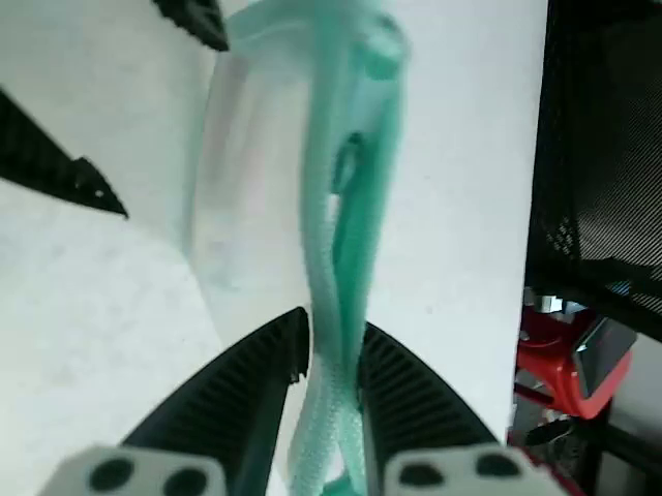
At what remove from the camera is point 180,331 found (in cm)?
31.2

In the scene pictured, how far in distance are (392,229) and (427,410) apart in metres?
0.292

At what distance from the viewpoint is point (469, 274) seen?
0.434m

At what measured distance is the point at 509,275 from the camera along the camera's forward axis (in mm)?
462

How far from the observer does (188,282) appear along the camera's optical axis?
0.309 m

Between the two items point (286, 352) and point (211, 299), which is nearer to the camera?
point (286, 352)

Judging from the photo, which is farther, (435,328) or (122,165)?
(435,328)

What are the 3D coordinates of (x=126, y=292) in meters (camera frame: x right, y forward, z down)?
(-0.134, 0.292, 0.028)

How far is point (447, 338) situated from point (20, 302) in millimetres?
332

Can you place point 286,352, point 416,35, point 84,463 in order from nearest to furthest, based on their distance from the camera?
point 84,463
point 286,352
point 416,35

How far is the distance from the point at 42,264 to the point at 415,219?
0.266 metres

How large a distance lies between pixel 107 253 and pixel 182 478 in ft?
0.791

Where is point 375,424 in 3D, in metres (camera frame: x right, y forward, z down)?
(0.007, 0.093, 0.035)

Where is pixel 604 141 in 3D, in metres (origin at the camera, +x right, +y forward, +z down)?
(0.315, 0.560, -0.129)

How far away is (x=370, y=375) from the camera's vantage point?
108 mm

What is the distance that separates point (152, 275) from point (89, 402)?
3.46 inches

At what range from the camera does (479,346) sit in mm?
458

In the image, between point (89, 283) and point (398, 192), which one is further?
point (398, 192)

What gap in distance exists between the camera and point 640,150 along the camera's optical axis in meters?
0.544

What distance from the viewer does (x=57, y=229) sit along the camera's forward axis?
0.878 ft

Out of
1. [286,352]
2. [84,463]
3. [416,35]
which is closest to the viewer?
[84,463]

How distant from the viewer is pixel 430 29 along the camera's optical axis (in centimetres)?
36.8

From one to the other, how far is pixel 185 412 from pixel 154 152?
9.07 inches
